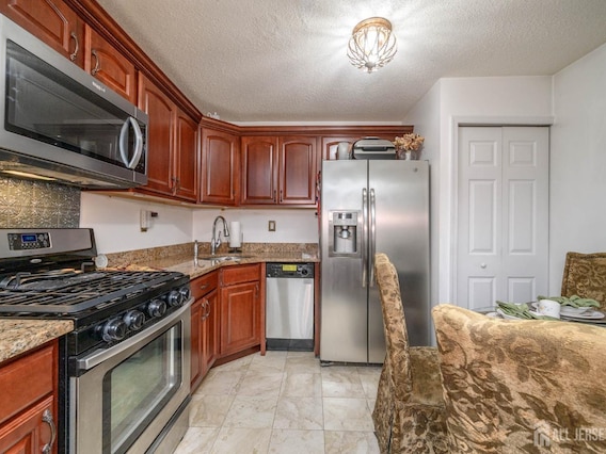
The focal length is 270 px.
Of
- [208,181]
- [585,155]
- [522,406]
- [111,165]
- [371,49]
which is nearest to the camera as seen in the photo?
[522,406]

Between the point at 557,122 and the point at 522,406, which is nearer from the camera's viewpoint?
the point at 522,406

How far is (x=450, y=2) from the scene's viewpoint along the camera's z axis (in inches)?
55.6

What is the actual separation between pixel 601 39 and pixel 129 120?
9.35 feet

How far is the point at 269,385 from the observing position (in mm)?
2059

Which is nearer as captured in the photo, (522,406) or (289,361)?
(522,406)

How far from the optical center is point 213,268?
2125 millimetres

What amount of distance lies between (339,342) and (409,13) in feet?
7.66

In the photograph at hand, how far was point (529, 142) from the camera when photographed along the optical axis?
7.15 ft

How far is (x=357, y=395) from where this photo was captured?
76.5 inches

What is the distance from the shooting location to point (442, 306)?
648mm

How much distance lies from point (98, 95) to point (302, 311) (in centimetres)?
213

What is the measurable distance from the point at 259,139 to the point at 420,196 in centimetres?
169

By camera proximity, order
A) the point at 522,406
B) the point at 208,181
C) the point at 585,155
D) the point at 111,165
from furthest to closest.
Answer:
the point at 208,181
the point at 585,155
the point at 111,165
the point at 522,406

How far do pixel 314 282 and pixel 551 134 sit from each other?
89.8 inches

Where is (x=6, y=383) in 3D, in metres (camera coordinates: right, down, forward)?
(-0.73, 0.39, 0.68)

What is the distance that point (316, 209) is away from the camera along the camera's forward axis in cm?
292

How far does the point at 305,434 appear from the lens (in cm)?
158

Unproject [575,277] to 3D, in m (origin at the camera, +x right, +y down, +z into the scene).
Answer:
(1.68, 0.31, 1.67)

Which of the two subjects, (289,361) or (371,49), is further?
(289,361)

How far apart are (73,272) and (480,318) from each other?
70.4 inches

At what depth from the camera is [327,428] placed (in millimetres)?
1626

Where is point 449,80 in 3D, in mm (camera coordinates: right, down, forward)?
(1163, -1163, 2161)
